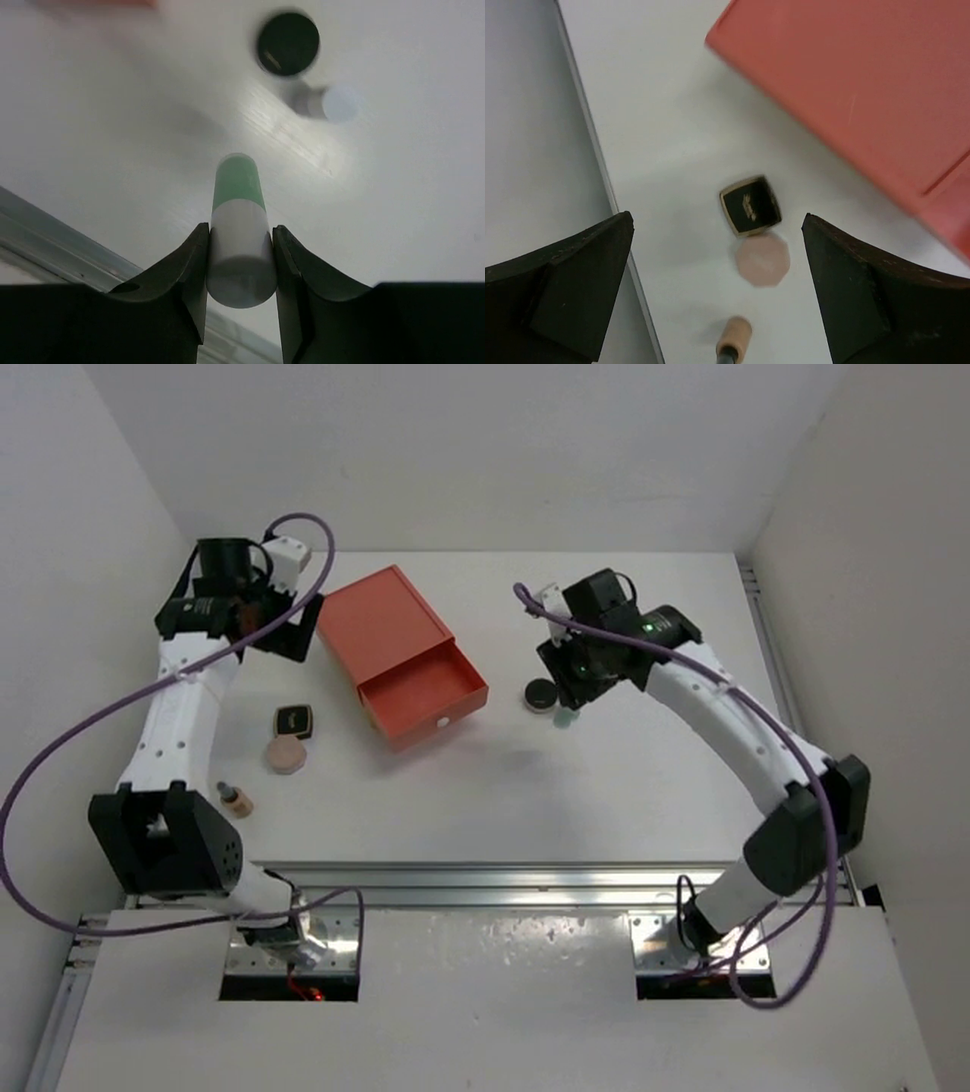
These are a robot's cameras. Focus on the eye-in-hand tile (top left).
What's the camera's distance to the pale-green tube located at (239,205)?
~0.144 metres

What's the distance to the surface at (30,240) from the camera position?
~0.352 metres

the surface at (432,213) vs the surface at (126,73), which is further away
the surface at (432,213)

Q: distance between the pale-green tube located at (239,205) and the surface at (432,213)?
~0.336 metres

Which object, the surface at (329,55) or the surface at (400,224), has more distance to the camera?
the surface at (400,224)

